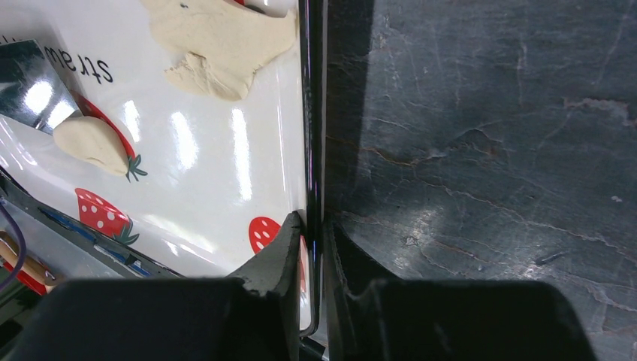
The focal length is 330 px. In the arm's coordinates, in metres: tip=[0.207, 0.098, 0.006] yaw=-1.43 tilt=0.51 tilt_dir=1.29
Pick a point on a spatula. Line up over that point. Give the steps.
Spatula: pixel (38, 104)
Spot straight below the gripper: (316, 215)
Offset right in the picture: about -0.197 m
Offset up in the picture: about 0.016 m
Picture right, in the arm's axes = (cos(yaw), sin(yaw)) = (cos(-1.43), sin(-1.43)) = (0.140, -0.990)
Picture up, in the arm's axes = (-sin(yaw), cos(yaw)) = (0.990, 0.140)
Move = offset right * picture right + offset up * picture up = -0.197 * (0.140, -0.990) + 0.016 * (0.990, 0.140) = (-0.012, 0.197) m
New position = tip + move = (0.207, 0.098) + (-0.012, 0.197) = (0.195, 0.295) m
Length of the move = sqrt((-0.012)^2 + 0.197^2) = 0.197 m
Already lined up (within 0.02 m)? 0.197 >= 0.02, so no
